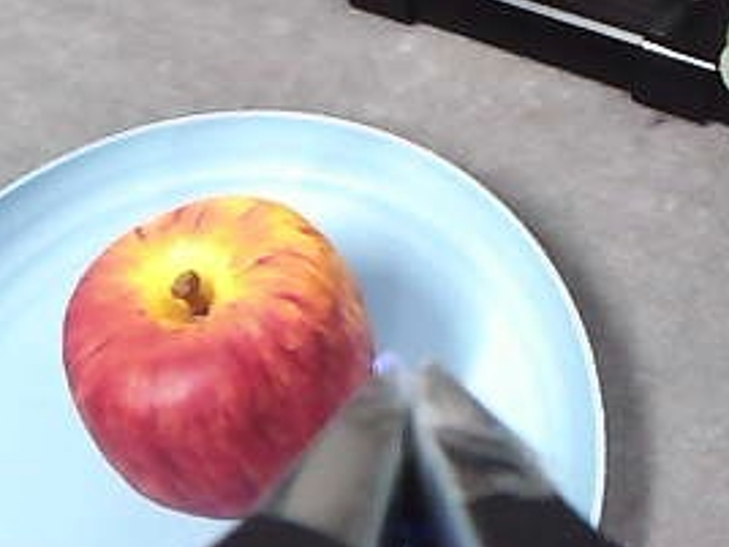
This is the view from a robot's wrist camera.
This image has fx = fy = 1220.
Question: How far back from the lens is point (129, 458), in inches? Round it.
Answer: I'd say 11 in.

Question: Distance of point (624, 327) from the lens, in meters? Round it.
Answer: Point (624, 327) sits about 0.33 m away.

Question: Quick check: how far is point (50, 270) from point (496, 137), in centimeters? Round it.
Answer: About 14 cm, straight-line.

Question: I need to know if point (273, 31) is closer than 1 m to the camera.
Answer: yes

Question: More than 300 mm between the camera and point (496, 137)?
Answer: yes

